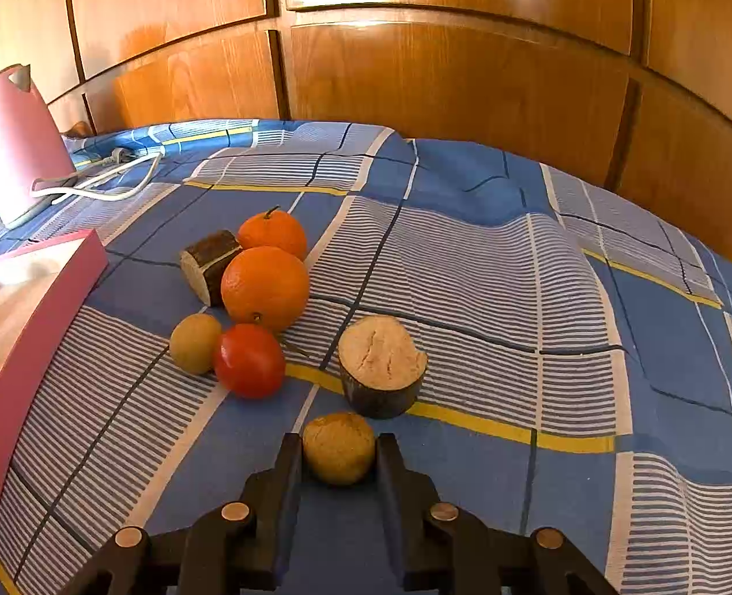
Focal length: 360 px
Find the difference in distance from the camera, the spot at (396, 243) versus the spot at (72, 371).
The depth gap between the spot at (72, 371) and the farther spot at (396, 243) is 7.7 cm.

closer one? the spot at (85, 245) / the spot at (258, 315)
Of the spot at (85, 245) and the spot at (258, 315), the camera is closer to the spot at (258, 315).

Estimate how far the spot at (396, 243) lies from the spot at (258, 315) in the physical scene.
The distance from the spot at (258, 315) to the spot at (396, 243) is 10.3 cm.

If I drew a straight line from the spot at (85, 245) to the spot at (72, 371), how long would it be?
As the crow flies, the spot at (85, 245) to the spot at (72, 371) is 8.9 cm.

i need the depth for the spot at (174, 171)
The distance between the lens and the spot at (174, 171) is 32.5 cm.

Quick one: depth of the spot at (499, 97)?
The spot at (499, 97) has a depth from the camera of 31.4 cm.

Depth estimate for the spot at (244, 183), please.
From the lens, the spot at (244, 183) is about 29.0 cm away.

